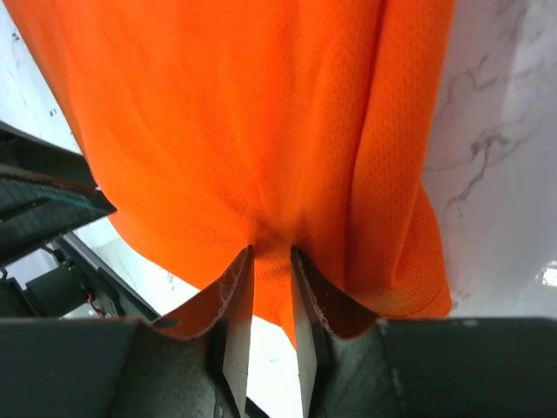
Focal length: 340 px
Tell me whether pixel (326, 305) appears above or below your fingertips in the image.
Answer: Below
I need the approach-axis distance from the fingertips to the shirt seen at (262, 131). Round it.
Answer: Approximately 2 cm
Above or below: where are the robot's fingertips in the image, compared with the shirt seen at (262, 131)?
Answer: Below
